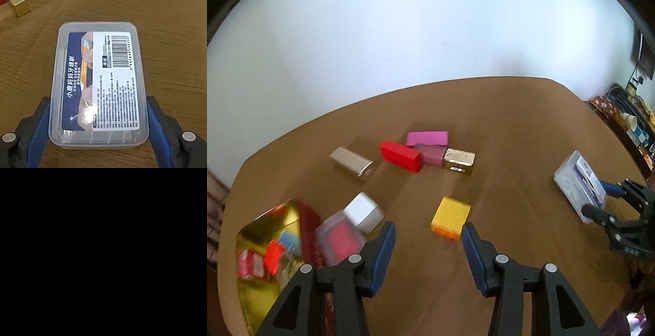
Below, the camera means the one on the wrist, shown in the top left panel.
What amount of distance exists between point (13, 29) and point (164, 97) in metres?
0.193

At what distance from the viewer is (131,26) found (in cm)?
12.6

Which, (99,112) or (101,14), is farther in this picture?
(101,14)

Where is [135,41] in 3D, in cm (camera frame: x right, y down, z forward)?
(2.1, -2.8, 12.2)

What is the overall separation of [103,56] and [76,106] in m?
0.036

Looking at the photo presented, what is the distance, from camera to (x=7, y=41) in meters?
0.197

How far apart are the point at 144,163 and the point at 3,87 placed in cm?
14.1

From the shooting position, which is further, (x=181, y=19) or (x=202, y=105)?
(x=181, y=19)

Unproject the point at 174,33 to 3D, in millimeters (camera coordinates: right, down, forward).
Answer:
(77, -52, 186)

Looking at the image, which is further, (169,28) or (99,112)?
(169,28)

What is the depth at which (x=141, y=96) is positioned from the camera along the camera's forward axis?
108 millimetres

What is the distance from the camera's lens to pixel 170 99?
0.146 meters

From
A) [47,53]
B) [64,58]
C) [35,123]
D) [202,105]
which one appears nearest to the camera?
[35,123]

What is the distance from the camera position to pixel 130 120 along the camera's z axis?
103mm

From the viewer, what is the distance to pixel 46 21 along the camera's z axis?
21.2 centimetres

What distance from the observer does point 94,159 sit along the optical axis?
125 millimetres

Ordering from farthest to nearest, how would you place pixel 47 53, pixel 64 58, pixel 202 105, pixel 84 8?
pixel 84 8
pixel 47 53
pixel 202 105
pixel 64 58

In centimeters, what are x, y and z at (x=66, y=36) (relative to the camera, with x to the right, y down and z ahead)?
(-2.5, -3.2, 12.3)

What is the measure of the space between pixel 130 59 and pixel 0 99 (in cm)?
12.2

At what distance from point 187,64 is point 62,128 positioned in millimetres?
127

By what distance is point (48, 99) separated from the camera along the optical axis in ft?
0.355

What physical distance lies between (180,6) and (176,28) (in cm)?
4.9

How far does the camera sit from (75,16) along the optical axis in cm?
21.2
